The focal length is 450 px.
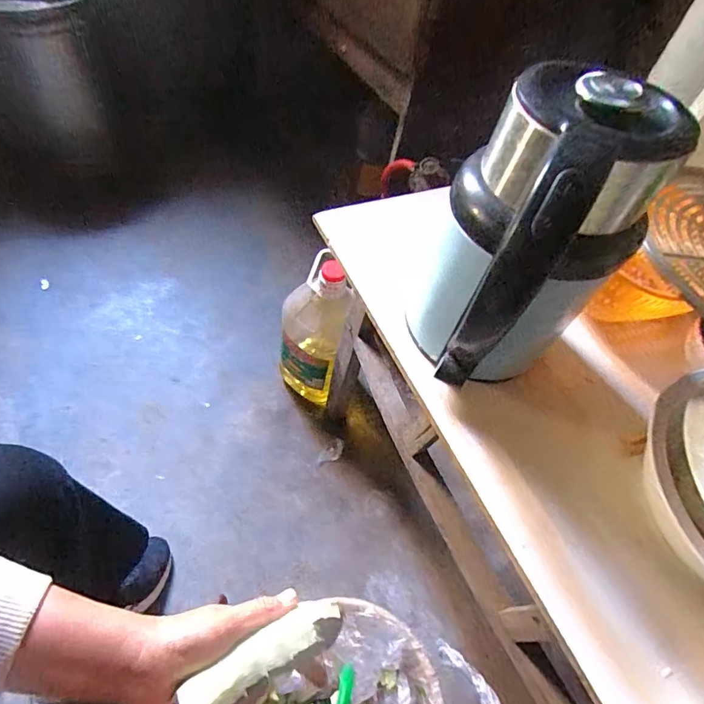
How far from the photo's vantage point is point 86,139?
3.930 ft

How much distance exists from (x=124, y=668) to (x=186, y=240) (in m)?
1.132

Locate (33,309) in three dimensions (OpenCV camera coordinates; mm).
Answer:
(-827, -110, 1091)

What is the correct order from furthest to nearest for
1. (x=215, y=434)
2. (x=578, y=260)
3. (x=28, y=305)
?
(x=28, y=305) > (x=215, y=434) > (x=578, y=260)

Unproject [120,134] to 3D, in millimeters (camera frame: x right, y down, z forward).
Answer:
(-589, -549, 1105)

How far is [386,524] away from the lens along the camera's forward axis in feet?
2.905

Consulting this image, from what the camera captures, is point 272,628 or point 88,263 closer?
point 272,628

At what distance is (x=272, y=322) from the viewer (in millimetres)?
1115

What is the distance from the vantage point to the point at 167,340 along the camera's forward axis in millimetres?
1063

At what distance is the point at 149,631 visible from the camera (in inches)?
12.10

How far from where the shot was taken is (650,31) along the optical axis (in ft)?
3.053

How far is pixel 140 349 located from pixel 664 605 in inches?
40.61

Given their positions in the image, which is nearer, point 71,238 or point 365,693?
point 365,693

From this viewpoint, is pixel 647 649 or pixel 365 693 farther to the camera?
pixel 365 693

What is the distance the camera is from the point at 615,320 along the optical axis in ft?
1.648

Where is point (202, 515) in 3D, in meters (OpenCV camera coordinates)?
(-0.297, 0.324, 0.852)

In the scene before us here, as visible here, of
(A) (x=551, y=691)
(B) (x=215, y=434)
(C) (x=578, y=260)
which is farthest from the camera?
(B) (x=215, y=434)

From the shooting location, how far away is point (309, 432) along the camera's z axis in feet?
3.176

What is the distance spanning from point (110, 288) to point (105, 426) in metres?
0.412

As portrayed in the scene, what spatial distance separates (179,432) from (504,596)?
69.3cm

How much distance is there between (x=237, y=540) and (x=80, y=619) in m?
0.578

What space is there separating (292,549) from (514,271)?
0.741 m

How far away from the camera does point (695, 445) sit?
0.349 meters
